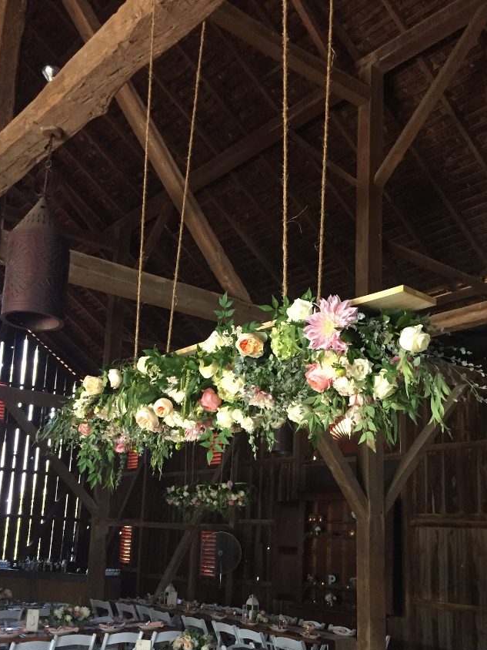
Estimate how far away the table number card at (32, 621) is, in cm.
709.4
